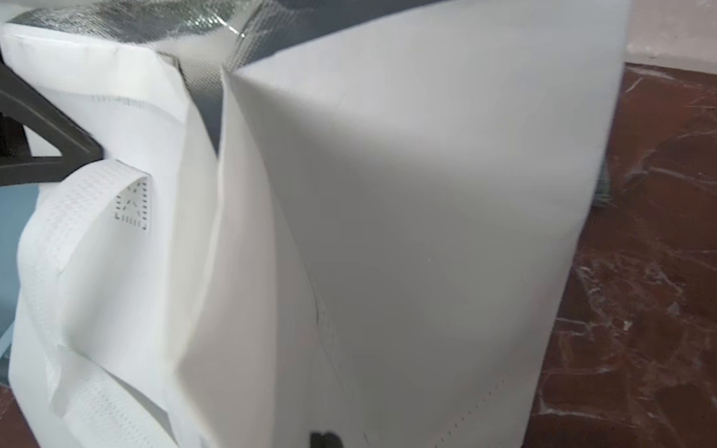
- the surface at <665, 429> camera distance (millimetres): 275
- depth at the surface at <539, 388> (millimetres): 295
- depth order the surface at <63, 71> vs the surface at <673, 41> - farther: surface at <673, 41>
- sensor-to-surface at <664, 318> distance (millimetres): 307
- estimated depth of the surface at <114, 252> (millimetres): 158
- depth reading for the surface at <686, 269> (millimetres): 322
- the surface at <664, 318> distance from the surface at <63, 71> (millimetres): 351
